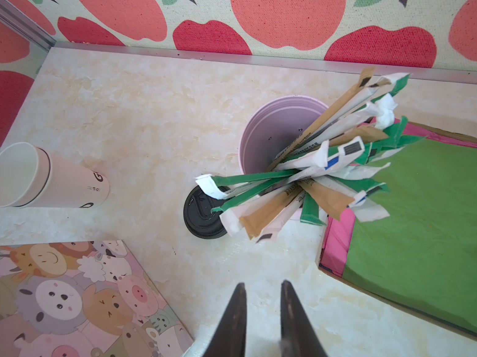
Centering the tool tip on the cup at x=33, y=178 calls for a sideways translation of 31.0 centimetres left.
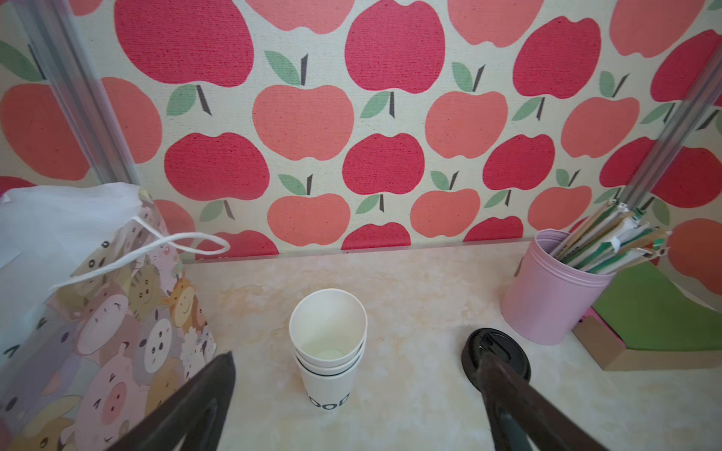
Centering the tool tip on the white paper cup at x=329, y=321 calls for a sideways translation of 3.4 centimetres left.
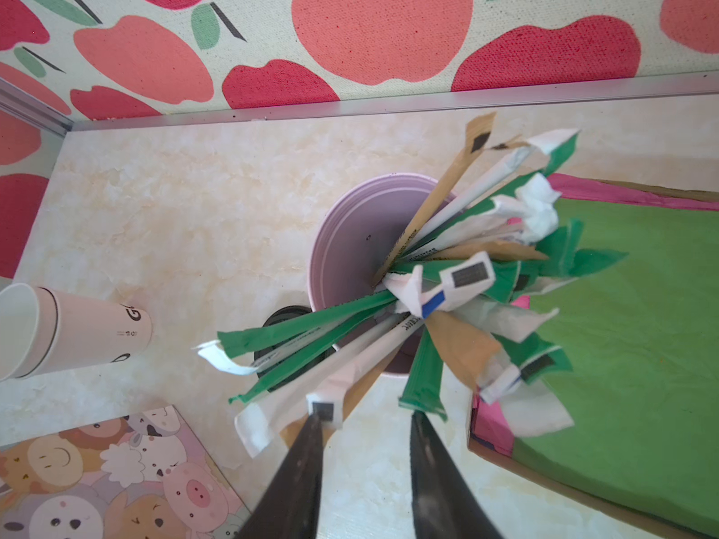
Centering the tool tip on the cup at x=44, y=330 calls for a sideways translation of 30.5 centimetres left.
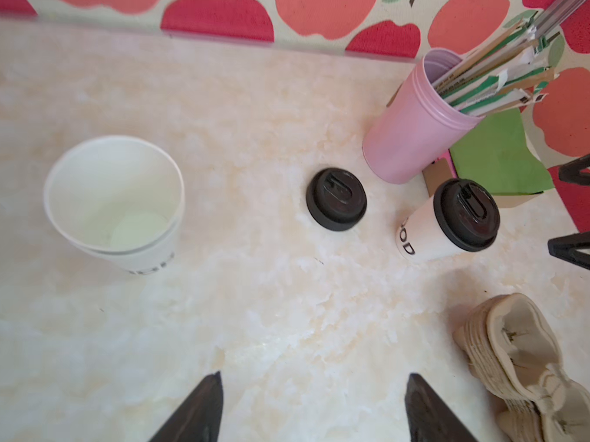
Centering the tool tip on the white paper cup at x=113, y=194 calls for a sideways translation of 19.0 centimetres left.
